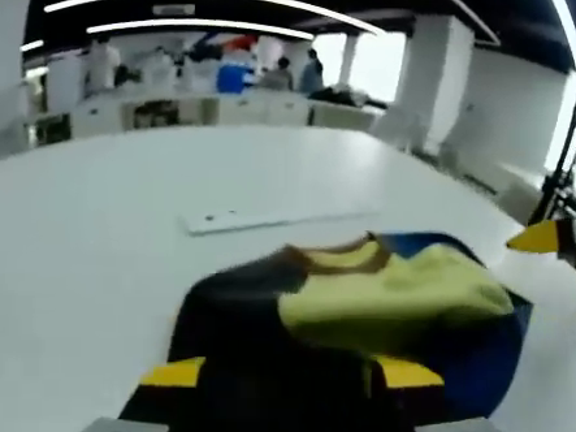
- Estimate depth: the spot at pixel column 242, row 243. I need it in mm. Leave out the unit.
= 295
- The spot at pixel column 252, row 35 — depth, in mm? Leave out the unit.
= 5258
- Please give distance of the spot at pixel column 252, row 35 from the spot at pixel column 156, row 319. I need it in mm. Leave out the unit.
= 6602
- Could you estimate how far the spot at pixel column 219, row 204 is from the camera, in mm? Leave out the unit.
= 365
